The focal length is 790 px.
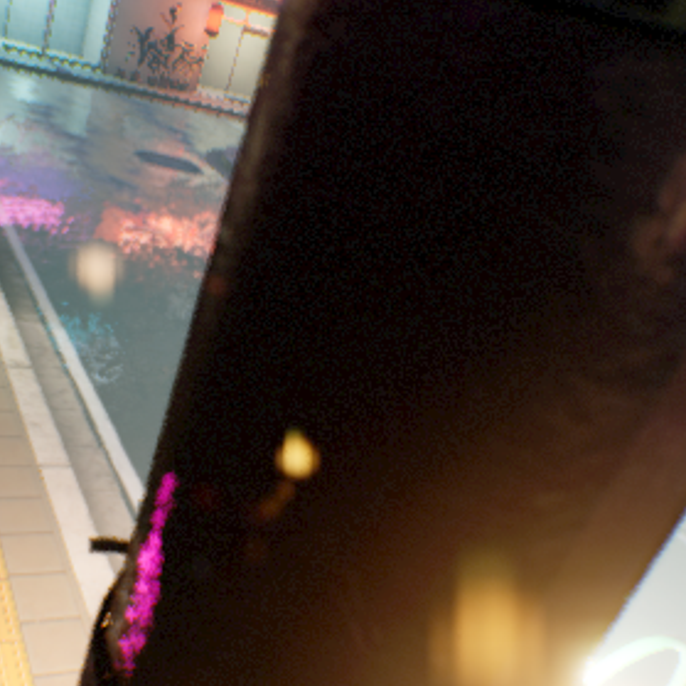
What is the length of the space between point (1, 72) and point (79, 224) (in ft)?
40.7

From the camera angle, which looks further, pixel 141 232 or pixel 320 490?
pixel 141 232

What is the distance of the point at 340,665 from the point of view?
26 centimetres

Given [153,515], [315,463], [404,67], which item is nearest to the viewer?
[404,67]

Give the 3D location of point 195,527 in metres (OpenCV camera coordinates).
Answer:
(-0.06, 0.07, 0.28)

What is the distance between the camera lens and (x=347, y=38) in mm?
225

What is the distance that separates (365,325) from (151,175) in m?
15.1

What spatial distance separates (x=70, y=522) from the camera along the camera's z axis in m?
4.56

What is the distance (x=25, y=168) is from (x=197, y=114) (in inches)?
484

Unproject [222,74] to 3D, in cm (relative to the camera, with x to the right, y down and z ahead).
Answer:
(-474, -1006, 2975)

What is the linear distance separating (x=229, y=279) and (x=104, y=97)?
2335 cm

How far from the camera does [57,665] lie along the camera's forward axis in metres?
3.59

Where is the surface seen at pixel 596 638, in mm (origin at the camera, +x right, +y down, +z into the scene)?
(86, 105, 293)

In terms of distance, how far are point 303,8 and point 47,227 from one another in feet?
34.9

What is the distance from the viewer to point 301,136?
0.79ft

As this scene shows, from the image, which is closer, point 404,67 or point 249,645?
point 404,67

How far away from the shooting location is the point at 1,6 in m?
24.7

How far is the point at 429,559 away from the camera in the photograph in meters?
0.25

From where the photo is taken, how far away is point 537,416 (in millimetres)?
231

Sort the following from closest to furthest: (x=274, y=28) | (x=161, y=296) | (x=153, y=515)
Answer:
(x=274, y=28) → (x=153, y=515) → (x=161, y=296)

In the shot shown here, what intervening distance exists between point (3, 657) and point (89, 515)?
4.20ft

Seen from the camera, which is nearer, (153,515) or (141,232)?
(153,515)

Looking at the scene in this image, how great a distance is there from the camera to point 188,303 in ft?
30.1
